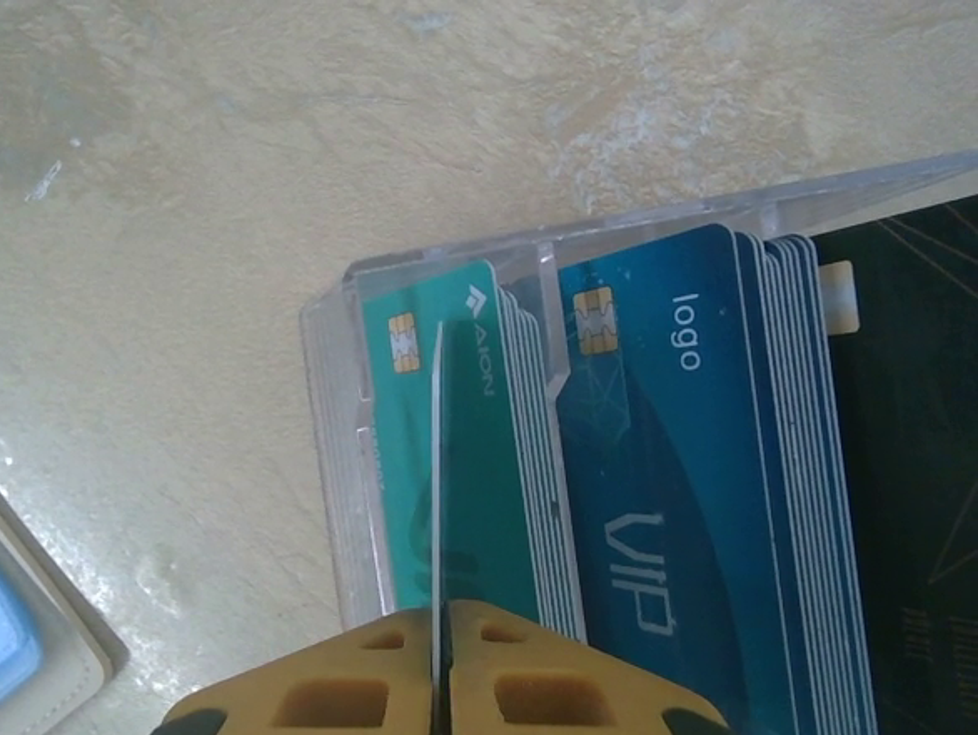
To face the teal cards at (491, 501) head-on, the hand should translate 0.8 centimetres to the right and 0.7 centimetres up.
The remaining forward travel before the fingers are even with the teal cards at (491, 501) is 2.3 centimetres.
